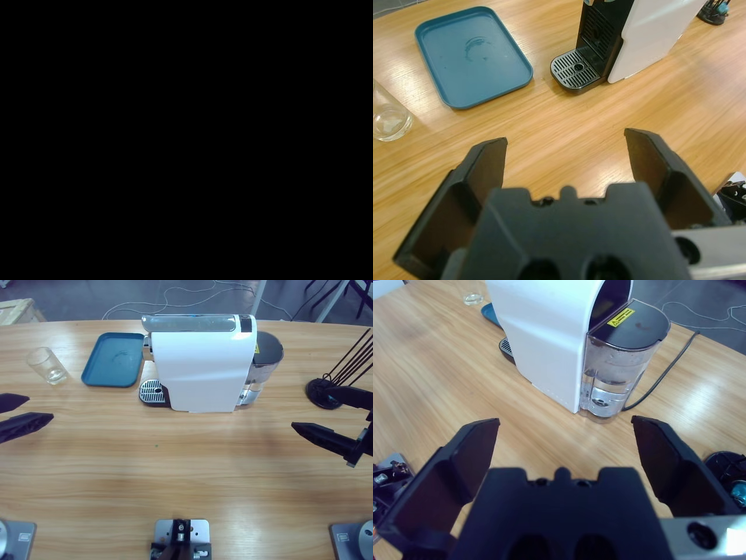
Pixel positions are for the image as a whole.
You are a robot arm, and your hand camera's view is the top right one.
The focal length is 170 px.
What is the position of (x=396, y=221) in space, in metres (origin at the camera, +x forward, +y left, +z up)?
(0.236, 0.233, -0.098)

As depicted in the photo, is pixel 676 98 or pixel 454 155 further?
pixel 676 98

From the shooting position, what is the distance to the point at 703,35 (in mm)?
449

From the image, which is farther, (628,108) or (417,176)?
(628,108)

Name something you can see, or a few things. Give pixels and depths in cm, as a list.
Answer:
- drip grate (575, 71): 32.8 cm
- blue tray (472, 55): 34.1 cm

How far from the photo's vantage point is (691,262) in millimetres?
44

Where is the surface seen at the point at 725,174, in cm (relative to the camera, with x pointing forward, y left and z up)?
(31.4, -29.9, -4.2)

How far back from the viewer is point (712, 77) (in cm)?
39.6

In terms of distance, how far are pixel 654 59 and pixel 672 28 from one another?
7.6 cm

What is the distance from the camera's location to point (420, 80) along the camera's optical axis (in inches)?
12.33

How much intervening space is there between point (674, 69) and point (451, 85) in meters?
0.468

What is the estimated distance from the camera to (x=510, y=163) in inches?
11.05

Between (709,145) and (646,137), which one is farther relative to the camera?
(709,145)

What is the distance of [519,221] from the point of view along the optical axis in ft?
0.162

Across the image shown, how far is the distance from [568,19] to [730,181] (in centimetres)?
47.5

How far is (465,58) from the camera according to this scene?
337mm

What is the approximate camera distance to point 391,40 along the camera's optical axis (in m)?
0.335

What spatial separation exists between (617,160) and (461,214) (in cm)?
26.5
